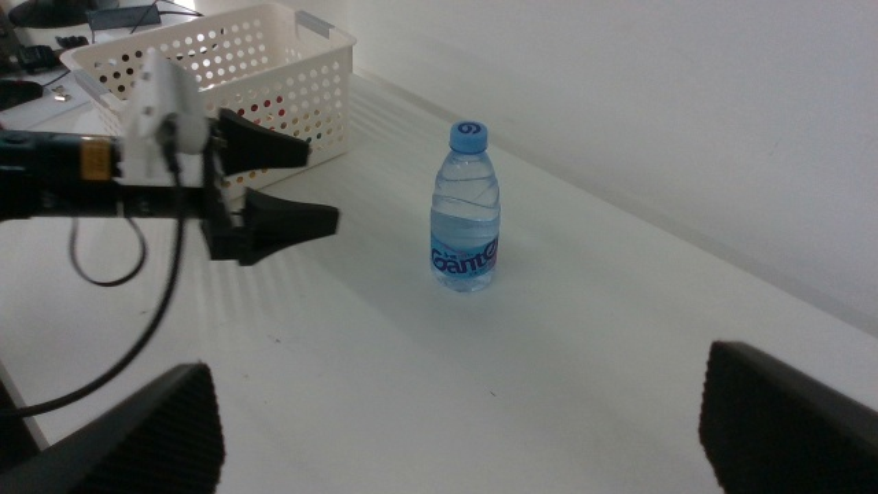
The real width of the bottle is roughly 0.063 m.
The nearer to the camera, of the dustbin and the bottle, is the bottle.
